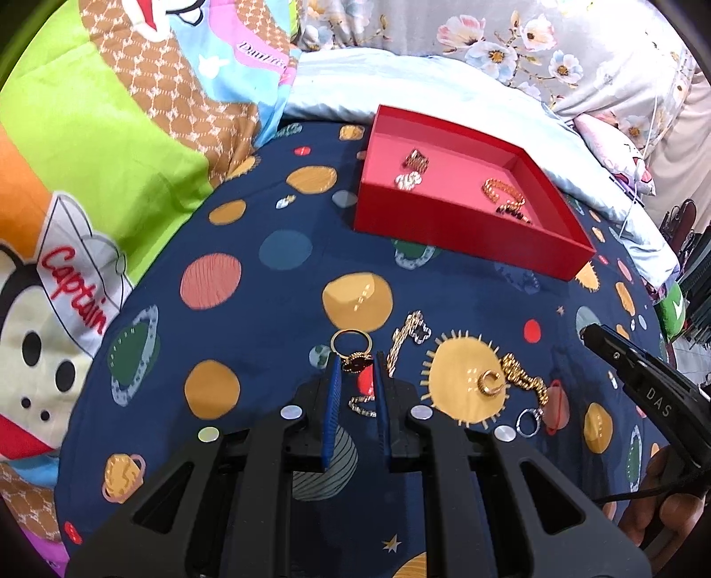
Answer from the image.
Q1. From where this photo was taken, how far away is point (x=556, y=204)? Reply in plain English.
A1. Looks like 262 millimetres.

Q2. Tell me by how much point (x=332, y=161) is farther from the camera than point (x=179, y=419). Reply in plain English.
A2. Point (x=332, y=161) is 177 millimetres farther back.

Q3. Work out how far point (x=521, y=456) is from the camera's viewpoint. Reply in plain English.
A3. Approximately 49 millimetres.

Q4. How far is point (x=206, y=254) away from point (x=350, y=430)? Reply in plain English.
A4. 167 millimetres or so.

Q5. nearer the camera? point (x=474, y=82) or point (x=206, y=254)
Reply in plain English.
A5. The nearer one is point (x=206, y=254).

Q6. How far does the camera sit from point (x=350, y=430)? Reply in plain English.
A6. It's 136 millimetres away.

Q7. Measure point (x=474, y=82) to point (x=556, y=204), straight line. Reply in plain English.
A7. 853 millimetres

